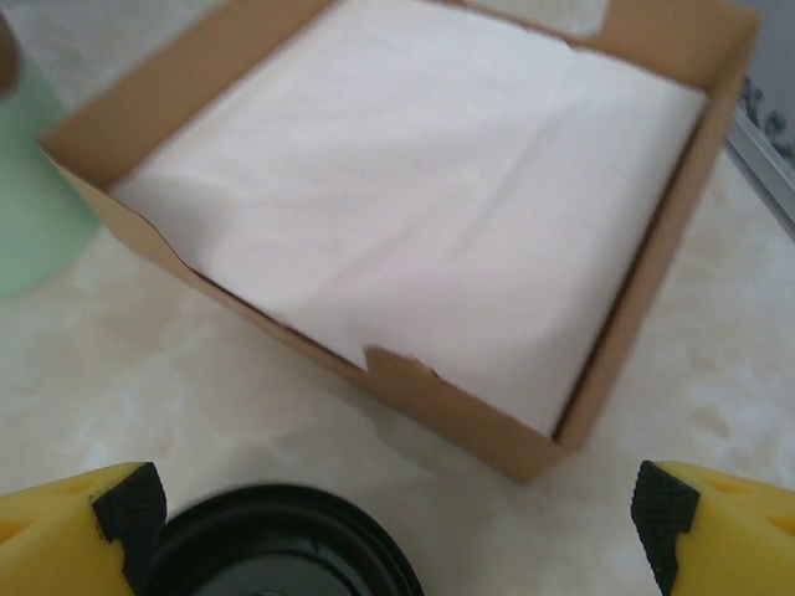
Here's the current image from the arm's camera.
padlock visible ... No.
pixel of the black lid ... (280, 546)
pale green cup position in the image ... (31, 174)
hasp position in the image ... Can't see any hasp.
